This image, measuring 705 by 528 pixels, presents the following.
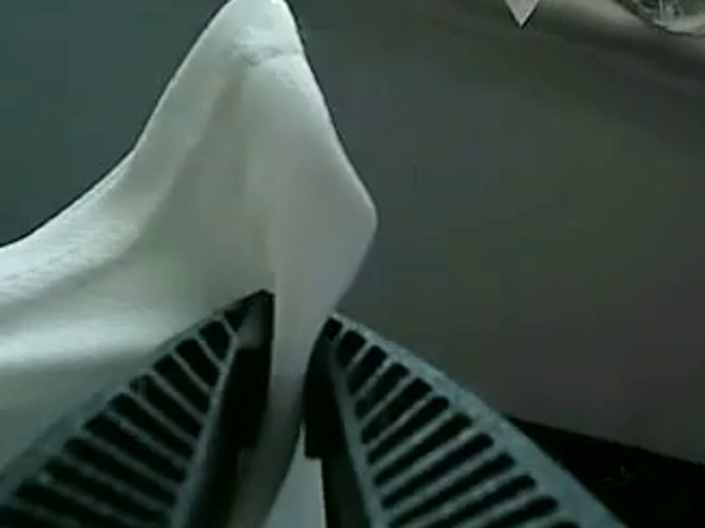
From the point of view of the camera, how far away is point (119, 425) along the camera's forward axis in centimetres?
10.6

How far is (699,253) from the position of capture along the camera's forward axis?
45.9cm

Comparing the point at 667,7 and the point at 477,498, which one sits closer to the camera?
the point at 477,498

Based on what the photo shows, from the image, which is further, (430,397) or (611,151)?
(611,151)

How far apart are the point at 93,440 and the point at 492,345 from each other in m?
0.43

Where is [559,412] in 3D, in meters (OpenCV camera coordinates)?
(0.115, 0.082, 0.550)

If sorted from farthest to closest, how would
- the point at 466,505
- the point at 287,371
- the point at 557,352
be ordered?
the point at 557,352 > the point at 287,371 > the point at 466,505

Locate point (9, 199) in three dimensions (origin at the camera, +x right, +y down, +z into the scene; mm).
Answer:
(-176, -33, 501)

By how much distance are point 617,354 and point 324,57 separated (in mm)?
228

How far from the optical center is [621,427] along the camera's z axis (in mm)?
554

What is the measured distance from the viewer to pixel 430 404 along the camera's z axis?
111mm

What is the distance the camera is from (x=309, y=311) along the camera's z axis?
0.449 feet

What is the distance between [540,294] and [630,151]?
0.318 feet

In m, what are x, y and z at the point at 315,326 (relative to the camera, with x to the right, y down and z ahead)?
(-0.005, 0.009, 0.137)

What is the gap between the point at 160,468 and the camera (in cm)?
10.2

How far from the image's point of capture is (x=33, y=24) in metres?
0.42

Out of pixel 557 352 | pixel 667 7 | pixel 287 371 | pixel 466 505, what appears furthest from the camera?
pixel 557 352

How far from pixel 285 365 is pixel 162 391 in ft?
0.09

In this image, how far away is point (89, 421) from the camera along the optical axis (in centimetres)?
10.6

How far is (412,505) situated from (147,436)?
30mm

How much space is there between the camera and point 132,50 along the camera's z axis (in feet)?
1.40

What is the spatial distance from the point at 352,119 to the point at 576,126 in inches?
3.84

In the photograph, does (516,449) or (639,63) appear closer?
(516,449)
